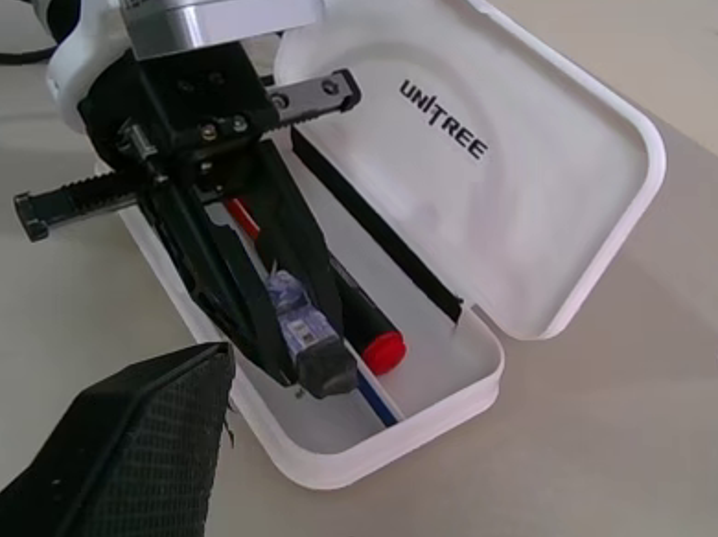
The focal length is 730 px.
farther from camera (the point at (242, 81) vs the point at (118, 344)) - The point at (118, 344)
camera-to-tray near (453, 394) distance - 25 cm
proximity winner the point at (164, 15) vs the point at (665, 28) - The point at (164, 15)
the point at (162, 34)/the point at (289, 109) farther from lens - The point at (289, 109)
the point at (146, 72) camera range - 21 cm
